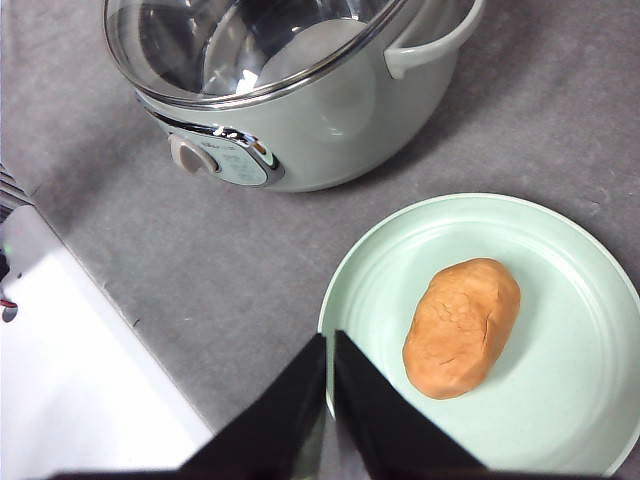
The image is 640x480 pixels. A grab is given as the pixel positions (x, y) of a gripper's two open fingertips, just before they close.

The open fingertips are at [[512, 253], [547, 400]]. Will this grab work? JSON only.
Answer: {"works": false, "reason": "slips"}

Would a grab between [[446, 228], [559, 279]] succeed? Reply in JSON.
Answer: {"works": false, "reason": "slips"}

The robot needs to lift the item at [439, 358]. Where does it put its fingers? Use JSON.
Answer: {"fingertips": [[406, 301], [520, 360]]}

